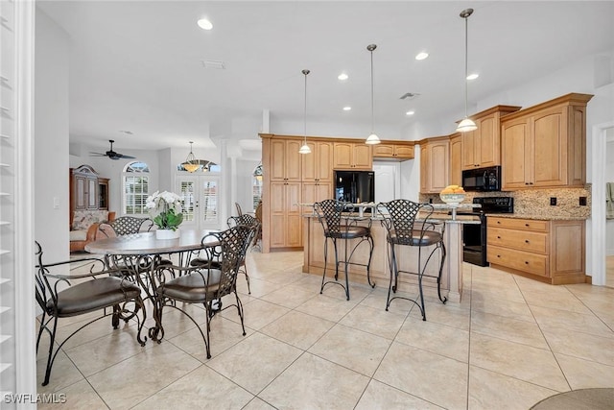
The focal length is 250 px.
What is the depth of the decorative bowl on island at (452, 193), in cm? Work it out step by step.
Endpoints: (439, 195), (465, 195)
True span ≈ 27.3 cm
Span in the image = 465 - 439 = 26 px
Depth = focal length * true span / span in the image = 250 * 27.3 / 26 = 262.5 cm
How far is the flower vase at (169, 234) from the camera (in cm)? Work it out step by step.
Endpoints: (155, 234), (179, 234)
True span ≈ 22.9 cm
Span in the image = 179 - 155 = 24 px
Depth = focal length * true span / span in the image = 250 * 22.9 / 24 = 238.5 cm
